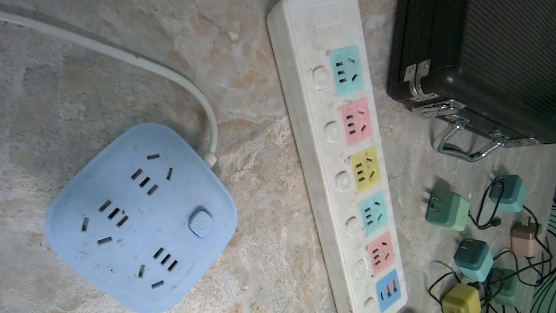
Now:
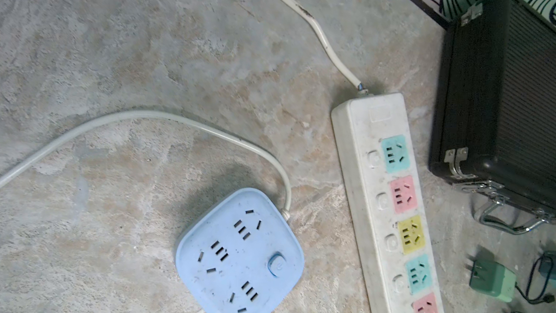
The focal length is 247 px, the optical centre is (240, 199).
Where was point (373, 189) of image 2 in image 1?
[321, 117]
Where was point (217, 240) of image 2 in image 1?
[107, 200]
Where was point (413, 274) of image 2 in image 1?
[367, 214]
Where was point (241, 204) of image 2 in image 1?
[139, 147]
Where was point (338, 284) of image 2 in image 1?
[286, 235]
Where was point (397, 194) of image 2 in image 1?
[350, 122]
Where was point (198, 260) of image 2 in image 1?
[82, 229]
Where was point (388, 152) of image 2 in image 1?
[339, 69]
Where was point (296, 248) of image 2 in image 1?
[225, 199]
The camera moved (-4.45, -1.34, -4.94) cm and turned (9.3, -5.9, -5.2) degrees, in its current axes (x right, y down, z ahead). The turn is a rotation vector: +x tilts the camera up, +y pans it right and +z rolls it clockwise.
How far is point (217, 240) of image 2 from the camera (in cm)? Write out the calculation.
In image 1: (107, 200)
Lens distortion: small
Corrected for the turn = (107, 200) rotated by (-9.3, 5.9, 5.2) degrees = (136, 229)
Shift in x = 136 - 217 = -81 px
Pixels from centre = 136 - 240 = -104 px
Depth = (focal length · move right - pixels from centre · move ahead) / shift = (247 · (-4.45) - (-104) · (-4.94)) / (-81) = (-1099.15 - 513.76) / (-81) = -1612.91 / (-81) = 19.9 cm
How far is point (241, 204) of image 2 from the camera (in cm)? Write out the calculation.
In image 1: (139, 147)
Lens distortion: small
Corrected for the turn = (139, 147) rotated by (-9.3, 5.9, 5.2) degrees = (172, 182)
Shift in x = 172 - 241 = -69 px
Pixels from centre = 172 - 240 = -68 px
Depth = (focal length · move right - pixels from centre · move ahead) / shift = (247 · (-4.45) - (-68) · (-4.94)) / (-69) = (-1099.15 - 335.92) / (-69) = -1435.07 / (-69) = 20.8 cm
